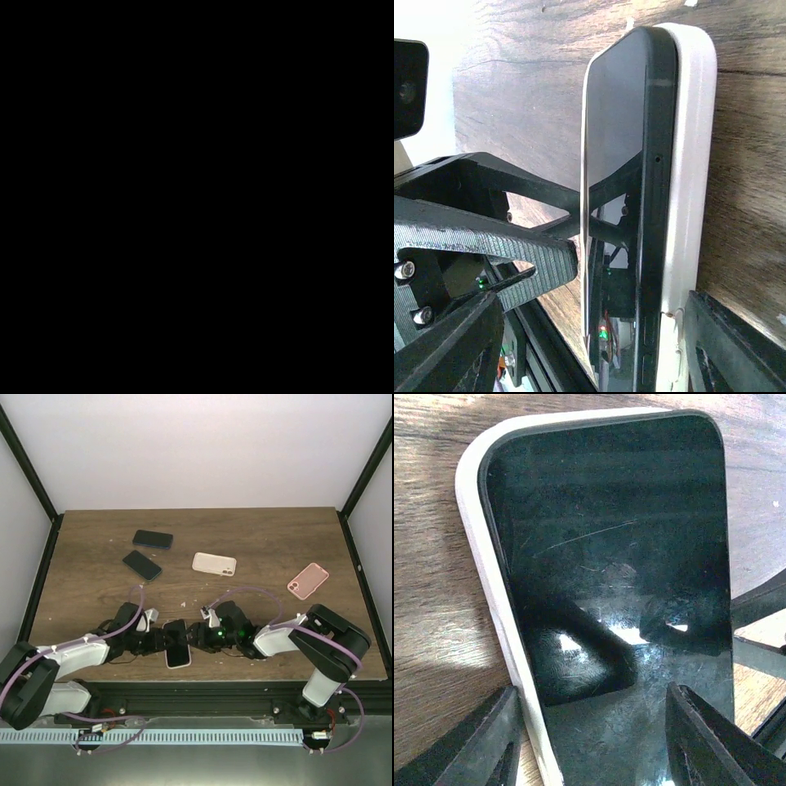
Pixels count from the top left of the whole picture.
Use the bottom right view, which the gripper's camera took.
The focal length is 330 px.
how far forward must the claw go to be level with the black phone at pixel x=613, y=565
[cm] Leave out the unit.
1.2

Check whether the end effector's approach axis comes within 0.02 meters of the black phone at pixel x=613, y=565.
No

